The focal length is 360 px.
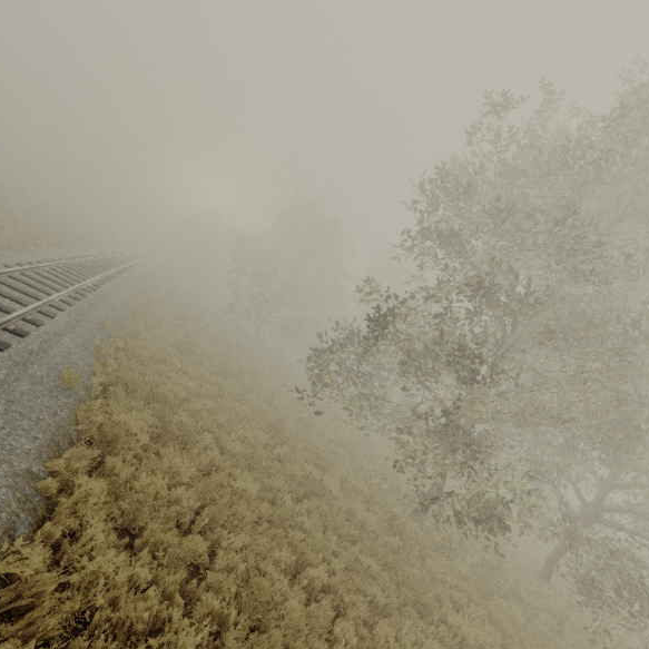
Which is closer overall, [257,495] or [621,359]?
[257,495]

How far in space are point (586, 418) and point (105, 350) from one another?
15.4 m

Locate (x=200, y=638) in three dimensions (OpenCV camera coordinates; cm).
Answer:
(-155, 394, 441)

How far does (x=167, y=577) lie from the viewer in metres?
4.80

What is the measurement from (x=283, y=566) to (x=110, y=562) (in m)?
3.41

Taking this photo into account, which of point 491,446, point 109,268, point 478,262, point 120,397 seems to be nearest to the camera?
point 120,397

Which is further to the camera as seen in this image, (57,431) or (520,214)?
(520,214)

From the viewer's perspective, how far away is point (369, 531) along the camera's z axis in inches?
382

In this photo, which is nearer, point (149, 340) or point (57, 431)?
point (57, 431)

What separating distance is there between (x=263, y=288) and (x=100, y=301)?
68.7 ft

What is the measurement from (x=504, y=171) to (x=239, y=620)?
1378 cm

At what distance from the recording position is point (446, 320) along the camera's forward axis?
30.1 ft

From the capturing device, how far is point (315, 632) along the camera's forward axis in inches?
214

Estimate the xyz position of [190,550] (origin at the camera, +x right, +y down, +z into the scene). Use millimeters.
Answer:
(-1976, 3349, 5222)

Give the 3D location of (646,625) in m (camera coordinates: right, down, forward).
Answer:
(8.38, 7.84, 9.14)

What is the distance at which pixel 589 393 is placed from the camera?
8.53 metres

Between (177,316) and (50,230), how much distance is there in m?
15.0

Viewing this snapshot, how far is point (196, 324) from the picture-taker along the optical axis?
26.0 meters

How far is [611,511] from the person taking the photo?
1306cm

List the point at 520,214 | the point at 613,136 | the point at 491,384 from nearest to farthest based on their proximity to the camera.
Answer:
the point at 491,384 → the point at 520,214 → the point at 613,136

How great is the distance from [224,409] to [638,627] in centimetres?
1353

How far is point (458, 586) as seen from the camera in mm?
9890

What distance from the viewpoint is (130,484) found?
622 centimetres
